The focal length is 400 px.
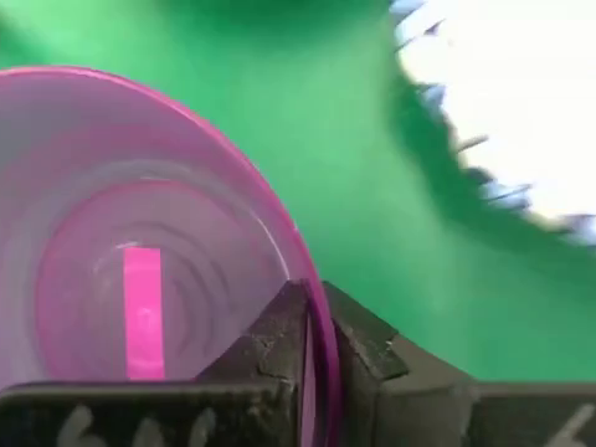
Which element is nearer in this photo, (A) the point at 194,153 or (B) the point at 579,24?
(A) the point at 194,153

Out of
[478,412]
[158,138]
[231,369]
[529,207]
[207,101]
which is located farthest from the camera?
[207,101]

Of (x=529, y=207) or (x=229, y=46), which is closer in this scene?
(x=529, y=207)

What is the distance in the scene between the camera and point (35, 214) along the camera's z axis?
0.418ft

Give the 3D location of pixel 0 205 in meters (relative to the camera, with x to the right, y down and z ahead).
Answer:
(-0.097, -0.006, 0.124)

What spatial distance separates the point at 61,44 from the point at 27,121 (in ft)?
0.38

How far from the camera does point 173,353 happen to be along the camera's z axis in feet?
0.42

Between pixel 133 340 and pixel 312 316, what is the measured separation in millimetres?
72

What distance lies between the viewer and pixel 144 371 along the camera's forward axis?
13.0 centimetres

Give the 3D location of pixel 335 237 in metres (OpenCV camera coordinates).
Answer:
(0.016, 0.006, 0.171)

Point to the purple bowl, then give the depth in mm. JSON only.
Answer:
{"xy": [97, 266], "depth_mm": 130}

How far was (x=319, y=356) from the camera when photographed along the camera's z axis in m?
0.09

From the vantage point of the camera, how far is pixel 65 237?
0.426 feet

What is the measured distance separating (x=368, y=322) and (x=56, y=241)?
0.356 ft

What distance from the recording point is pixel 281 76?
0.18 meters

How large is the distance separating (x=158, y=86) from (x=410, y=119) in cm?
11.7

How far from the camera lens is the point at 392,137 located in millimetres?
171

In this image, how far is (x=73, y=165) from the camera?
0.403 feet
